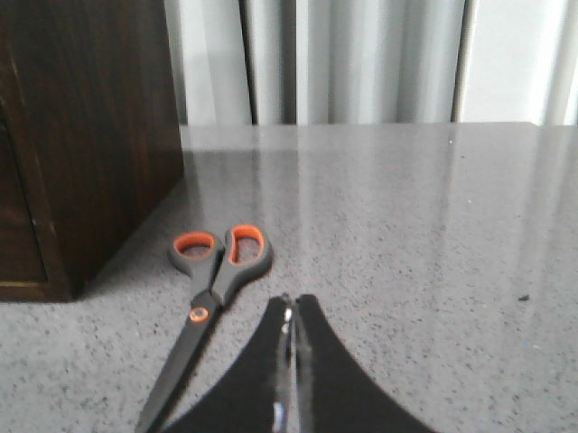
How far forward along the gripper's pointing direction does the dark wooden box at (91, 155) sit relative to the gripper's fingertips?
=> 8.0 in
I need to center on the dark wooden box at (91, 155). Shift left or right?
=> left
